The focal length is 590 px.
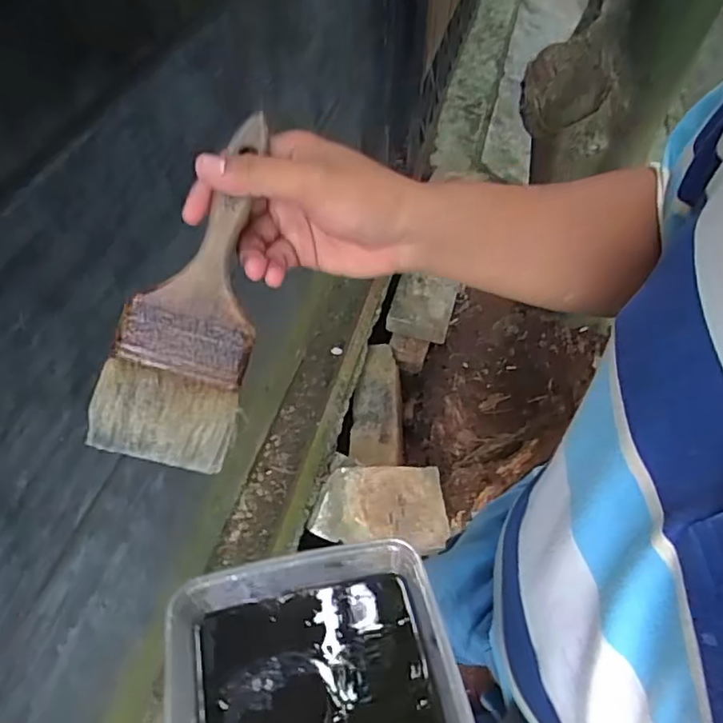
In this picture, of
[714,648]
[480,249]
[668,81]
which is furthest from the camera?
[668,81]

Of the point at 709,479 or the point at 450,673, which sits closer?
the point at 709,479

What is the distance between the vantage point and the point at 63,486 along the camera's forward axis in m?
0.76

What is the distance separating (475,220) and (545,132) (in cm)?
100.4

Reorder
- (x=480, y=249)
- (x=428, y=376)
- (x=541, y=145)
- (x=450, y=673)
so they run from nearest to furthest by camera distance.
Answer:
1. (x=450, y=673)
2. (x=480, y=249)
3. (x=541, y=145)
4. (x=428, y=376)

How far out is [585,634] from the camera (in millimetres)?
319

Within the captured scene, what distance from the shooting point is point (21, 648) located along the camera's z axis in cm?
74.3

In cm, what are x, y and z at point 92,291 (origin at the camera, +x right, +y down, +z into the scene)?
(-33.5, -8.7, 73.2)

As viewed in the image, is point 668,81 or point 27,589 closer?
point 27,589

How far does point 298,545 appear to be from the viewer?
1404 mm

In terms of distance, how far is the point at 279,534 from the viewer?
1.40 metres

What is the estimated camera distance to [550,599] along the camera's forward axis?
0.35 m

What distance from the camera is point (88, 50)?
62.4 centimetres

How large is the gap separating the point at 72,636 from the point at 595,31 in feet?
4.48

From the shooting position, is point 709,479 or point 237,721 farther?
point 237,721

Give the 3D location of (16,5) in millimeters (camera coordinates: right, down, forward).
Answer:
(-326, -337, 556)

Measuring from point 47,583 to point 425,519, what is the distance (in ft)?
2.77

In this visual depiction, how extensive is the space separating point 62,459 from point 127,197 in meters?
0.34

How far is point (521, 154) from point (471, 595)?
90.36 inches

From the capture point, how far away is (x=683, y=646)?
0.802 feet

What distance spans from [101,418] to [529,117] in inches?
45.42

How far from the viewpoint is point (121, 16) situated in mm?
662

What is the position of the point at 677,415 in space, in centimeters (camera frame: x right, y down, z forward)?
(13.5, 2.3, 25.2)
